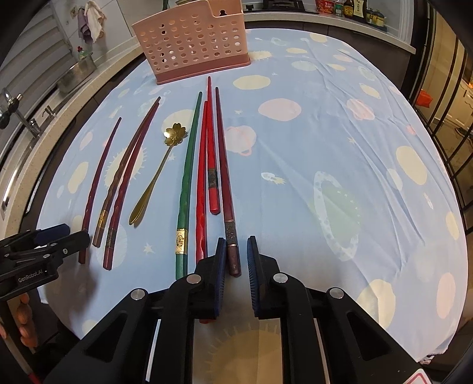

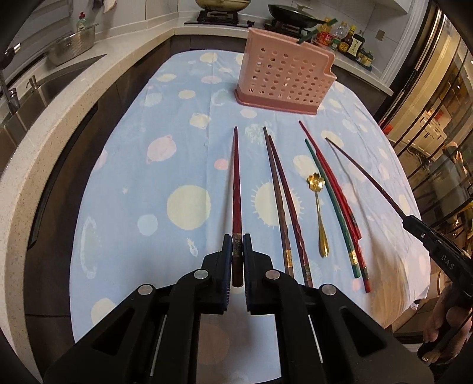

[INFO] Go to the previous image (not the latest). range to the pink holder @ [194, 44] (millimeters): 217
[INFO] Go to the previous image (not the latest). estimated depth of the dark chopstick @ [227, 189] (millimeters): 148
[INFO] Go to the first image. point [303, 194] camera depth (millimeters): 136
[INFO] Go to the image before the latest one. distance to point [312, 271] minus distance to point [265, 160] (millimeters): -47
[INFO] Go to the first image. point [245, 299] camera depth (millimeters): 108
